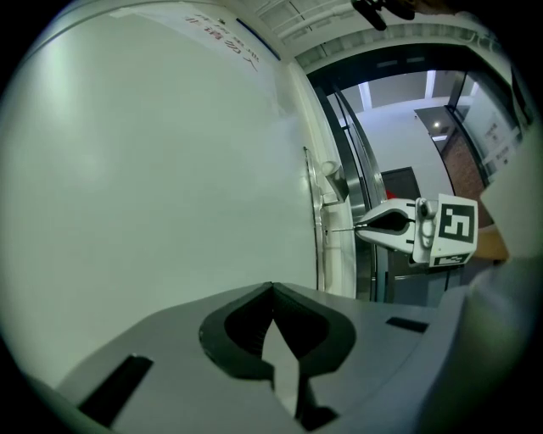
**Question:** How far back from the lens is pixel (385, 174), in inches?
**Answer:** 91.2

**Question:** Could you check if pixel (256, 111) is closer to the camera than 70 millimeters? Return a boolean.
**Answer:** false

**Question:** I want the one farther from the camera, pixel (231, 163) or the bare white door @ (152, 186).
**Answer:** pixel (231, 163)

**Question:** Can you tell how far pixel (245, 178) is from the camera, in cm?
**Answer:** 11.9

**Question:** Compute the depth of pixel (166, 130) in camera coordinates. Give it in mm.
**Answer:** 63

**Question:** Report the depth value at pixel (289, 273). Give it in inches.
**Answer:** 6.1

